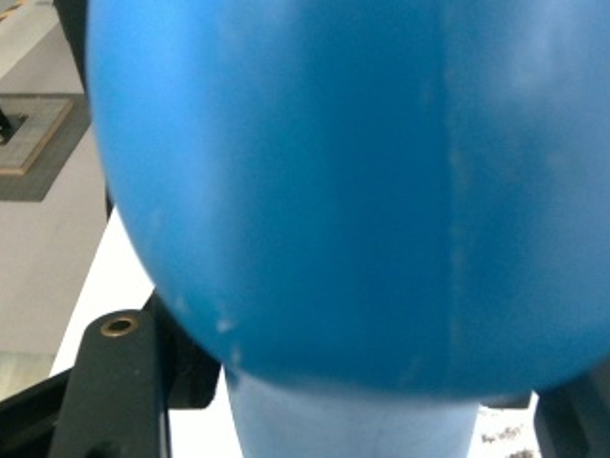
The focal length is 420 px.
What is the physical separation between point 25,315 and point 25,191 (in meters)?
0.489

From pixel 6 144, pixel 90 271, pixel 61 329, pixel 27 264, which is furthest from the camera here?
pixel 6 144

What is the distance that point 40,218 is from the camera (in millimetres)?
1217

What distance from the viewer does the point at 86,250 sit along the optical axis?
1134mm

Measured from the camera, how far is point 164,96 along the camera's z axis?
0.152 feet

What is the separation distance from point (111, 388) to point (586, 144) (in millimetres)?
69

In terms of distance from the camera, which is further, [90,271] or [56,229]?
[56,229]

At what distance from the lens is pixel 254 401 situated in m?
0.075

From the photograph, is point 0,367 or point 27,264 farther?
point 27,264

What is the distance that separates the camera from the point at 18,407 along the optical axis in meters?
0.068

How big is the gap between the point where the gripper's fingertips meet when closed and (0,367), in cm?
36.3

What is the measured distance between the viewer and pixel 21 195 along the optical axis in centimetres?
128.2

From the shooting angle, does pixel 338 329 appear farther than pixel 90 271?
No

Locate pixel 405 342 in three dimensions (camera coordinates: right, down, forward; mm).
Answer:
(13, 15, 54)

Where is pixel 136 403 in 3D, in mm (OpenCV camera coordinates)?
(-24, 25, 58)

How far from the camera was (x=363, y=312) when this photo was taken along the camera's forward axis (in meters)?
0.052

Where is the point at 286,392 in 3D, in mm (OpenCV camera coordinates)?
(-3, 25, 64)

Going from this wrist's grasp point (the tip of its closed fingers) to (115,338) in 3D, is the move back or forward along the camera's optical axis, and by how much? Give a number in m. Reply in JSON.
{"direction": "back", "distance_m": 0.041}

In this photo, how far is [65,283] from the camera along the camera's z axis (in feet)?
3.481

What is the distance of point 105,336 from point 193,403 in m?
0.022

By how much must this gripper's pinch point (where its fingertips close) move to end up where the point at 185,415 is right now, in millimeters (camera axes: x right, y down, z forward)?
(-65, 87, 94)

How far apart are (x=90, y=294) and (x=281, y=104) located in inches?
9.99

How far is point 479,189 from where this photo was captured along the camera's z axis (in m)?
0.046

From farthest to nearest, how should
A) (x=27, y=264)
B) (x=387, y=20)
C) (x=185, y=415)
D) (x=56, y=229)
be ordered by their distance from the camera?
(x=56, y=229) → (x=27, y=264) → (x=185, y=415) → (x=387, y=20)

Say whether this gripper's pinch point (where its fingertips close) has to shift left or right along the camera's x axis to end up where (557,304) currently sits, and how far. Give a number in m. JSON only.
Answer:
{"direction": "right", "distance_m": 0.026}
